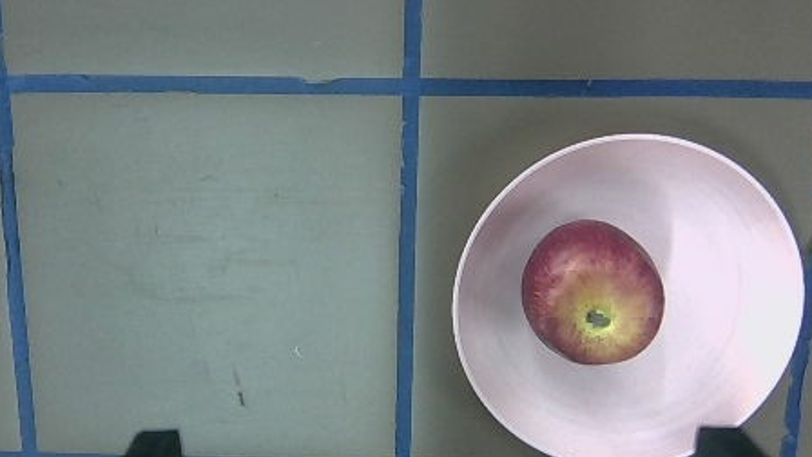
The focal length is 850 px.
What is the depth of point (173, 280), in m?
0.514
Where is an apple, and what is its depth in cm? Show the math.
Position in the image: (591, 285)
Edge pixels: (593, 220), (593, 363)
Apparent size = 363 - 220 = 143 px
Physical size ≈ 7.6 cm
Distance = focal length · physical size / apparent size = 850 · 7.6 / 143 = 45.2 cm
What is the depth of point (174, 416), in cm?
53.3
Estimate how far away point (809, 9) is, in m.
0.468
